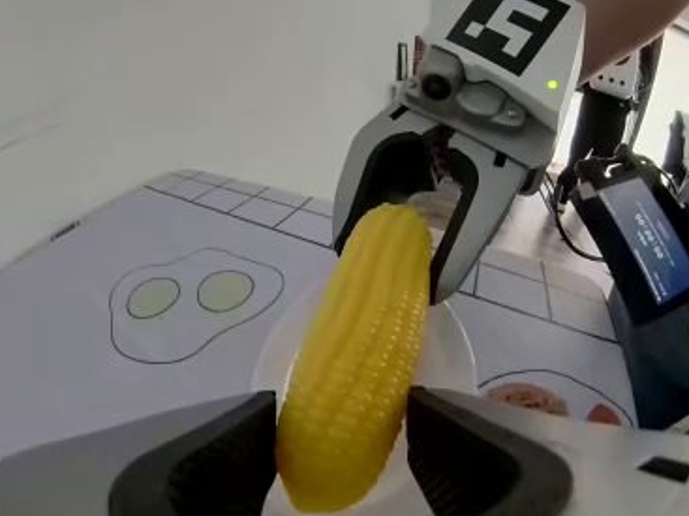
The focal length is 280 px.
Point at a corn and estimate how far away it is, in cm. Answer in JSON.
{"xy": [355, 368], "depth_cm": 9.4}
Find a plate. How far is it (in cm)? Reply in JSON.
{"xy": [447, 372], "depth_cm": 15.8}
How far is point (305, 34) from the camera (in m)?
0.590
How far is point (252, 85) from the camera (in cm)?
50.6
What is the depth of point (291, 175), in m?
0.730
